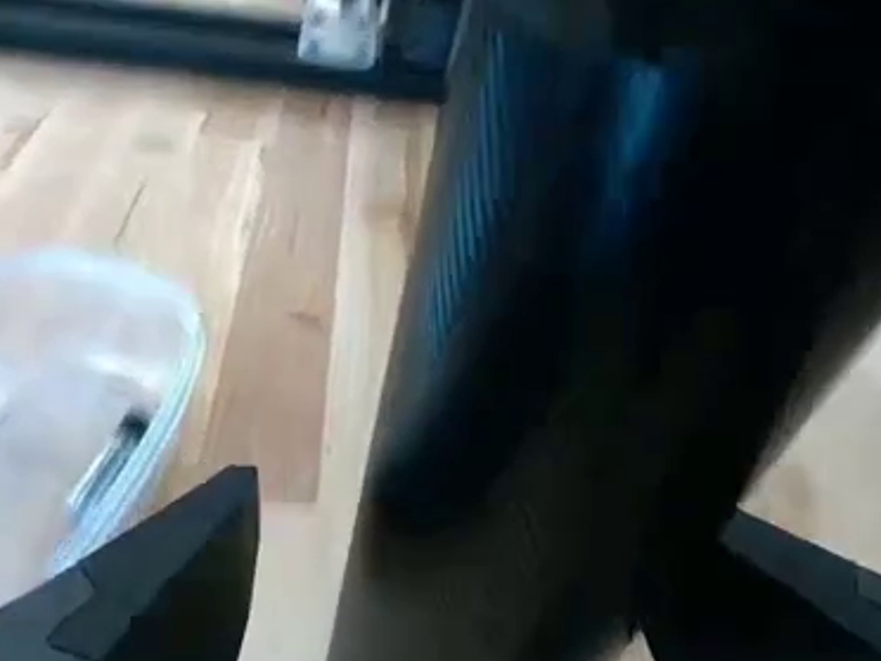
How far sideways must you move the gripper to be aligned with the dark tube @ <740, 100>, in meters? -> Right by 0.014 m
